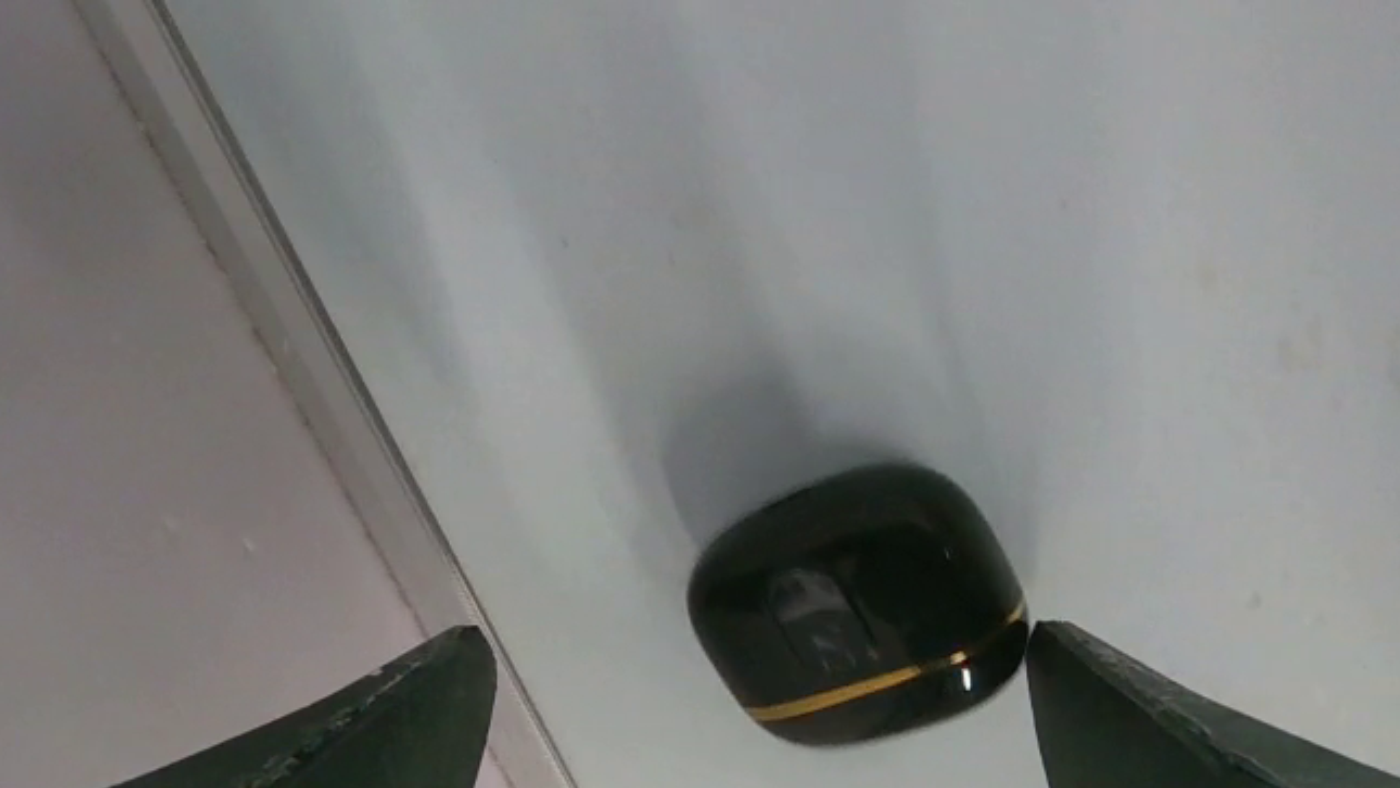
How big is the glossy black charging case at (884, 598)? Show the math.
Physical size: about 5.2 cm
Edges: (724, 679), (996, 543)
Apparent size = sqrt((996 - 724)^2 + (679 - 543)^2) = 304 px
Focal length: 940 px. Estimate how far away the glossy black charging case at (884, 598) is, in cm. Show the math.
Depth = focal length * physical size / apparent size = 940 * 5.2 / 304 = 16.1 cm
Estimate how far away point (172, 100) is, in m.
0.169
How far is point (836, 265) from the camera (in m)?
0.143
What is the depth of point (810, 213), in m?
0.140
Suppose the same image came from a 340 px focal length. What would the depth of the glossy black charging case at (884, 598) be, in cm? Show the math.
Depth = focal length * physical size / apparent size = 340 * 5.2 / 304 = 5.8 cm
